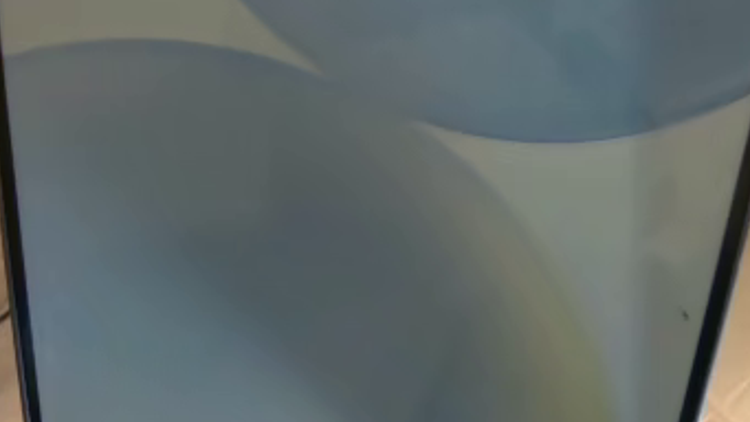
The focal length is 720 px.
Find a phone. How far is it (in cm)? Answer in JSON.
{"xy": [383, 135], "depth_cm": 7.0}
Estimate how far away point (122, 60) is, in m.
0.068
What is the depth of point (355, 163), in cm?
7.1
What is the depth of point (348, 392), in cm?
7.9
